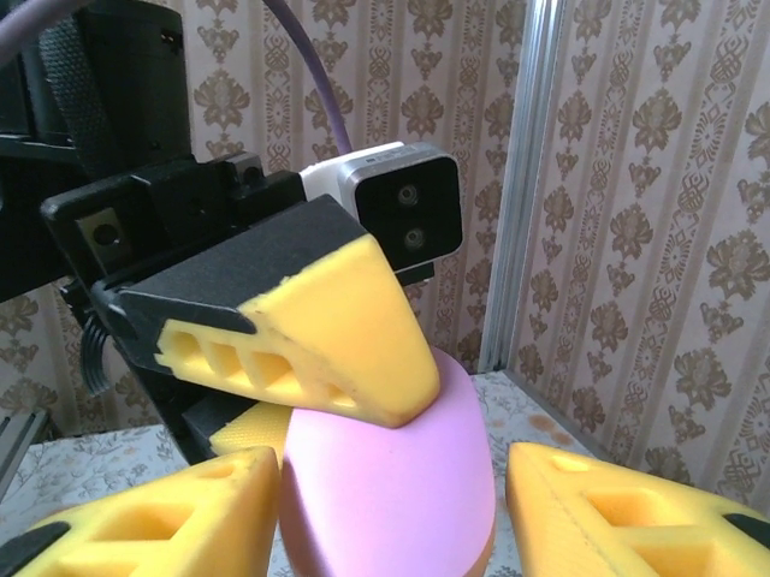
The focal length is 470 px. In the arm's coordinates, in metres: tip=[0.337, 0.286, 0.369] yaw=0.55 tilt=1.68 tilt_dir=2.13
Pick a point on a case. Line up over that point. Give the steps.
Case: pixel (385, 481)
Spot straight below the gripper: (394, 466)
Error right in the picture: about -0.002 m
Error up in the picture: about -0.009 m
Picture right, in the arm's axes = (cos(yaw), sin(yaw)) = (cos(0.55), sin(0.55)) = (0.853, 0.523)
Picture up, in the arm's axes = (-sin(yaw), cos(yaw)) = (-0.523, 0.853)
Move = error right * picture right + error up * picture up = -0.002 * (0.853, 0.523) + (-0.009) * (-0.523, 0.853) = (0.003, -0.009) m
Target = tip + move = (0.337, 0.286) + (0.003, -0.009) = (0.340, 0.277) m
Length of the move = sqrt(0.003^2 + (-0.009)^2) = 0.009 m
Lined up to begin with (within 0.02 m)? 0.009 < 0.02, so yes
